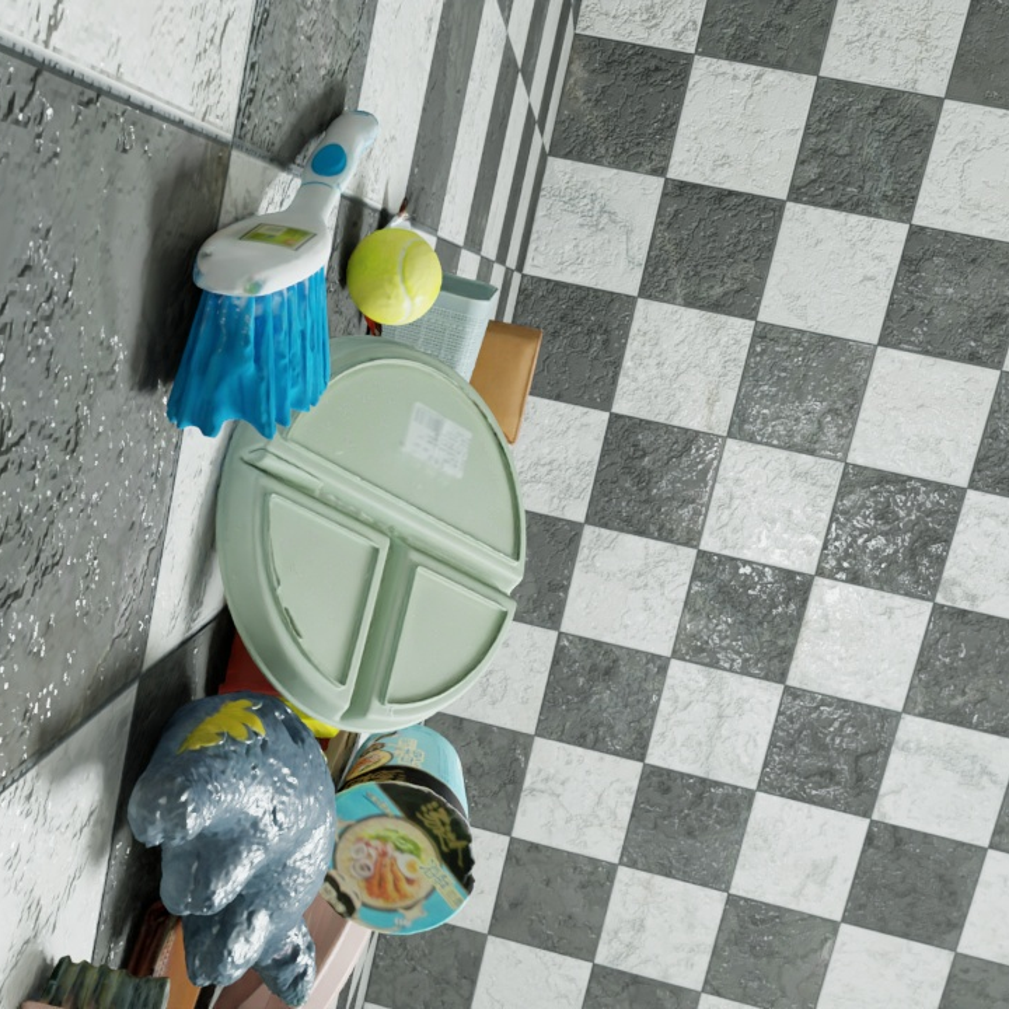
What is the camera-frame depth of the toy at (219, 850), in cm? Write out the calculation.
Edges: (231, 692), (229, 984)
True size across the line of sight ≈ 15.6 cm
Apparent size = sqrt((231 - 229)^2 + (984 - 692)^2) = 292 px
Focal length ≈ 1290 px
Depth = focal length * true size / apparent size = 1290 * 15.6 / 292 = 68.9 cm
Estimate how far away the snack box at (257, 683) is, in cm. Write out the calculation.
Edges: (233, 639), (337, 735)
True size across the line of sight ≈ 8.8 cm
Apparent size = sqrt((337 - 233)^2 + (735 - 639)^2) = 142 px
Depth = focal length * true size / apparent size = 1290 * 8.8 / 142 = 79.9 cm
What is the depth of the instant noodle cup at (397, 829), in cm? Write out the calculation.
Edges: (397, 730), (397, 935)
True size across the line of sight ≈ 13.8 cm
Apparent size = 935 - 730 = 205 px
Depth = focal length * true size / apparent size = 1290 * 13.8 / 205 = 86.8 cm
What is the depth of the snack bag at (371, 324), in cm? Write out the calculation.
Edges: (403, 197), (370, 335)
True size across the line of sight ≈ 10.7 cm
Apparent size = sqrt((403 - 370)^2 + (335 - 197)^2) = 142 px
Depth = focal length * true size / apparent size = 1290 * 10.7 / 142 = 97.2 cm
